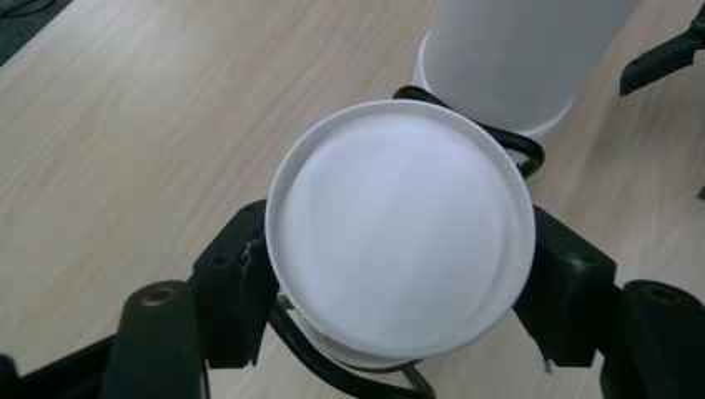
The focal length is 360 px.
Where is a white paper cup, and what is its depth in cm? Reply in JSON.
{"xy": [399, 225], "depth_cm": 7.8}
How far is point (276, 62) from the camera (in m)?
0.305
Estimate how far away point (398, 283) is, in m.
0.075
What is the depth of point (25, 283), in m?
0.254
